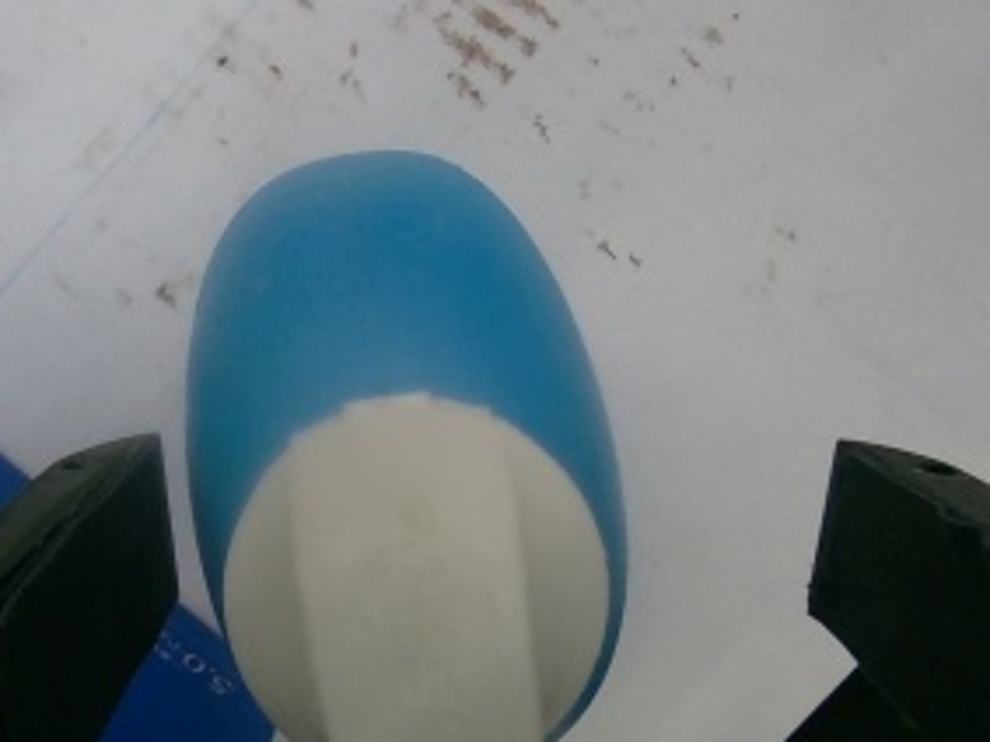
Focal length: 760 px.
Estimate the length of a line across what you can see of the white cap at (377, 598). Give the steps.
Actual size ≈ 3.1 cm
Edges: (237, 535), (578, 690)
Size in pixels = sqrt((578 - 237)^2 + (690 - 535)^2) = 375 px
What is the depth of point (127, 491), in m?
0.09
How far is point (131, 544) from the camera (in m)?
0.09
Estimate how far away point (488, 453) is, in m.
0.06
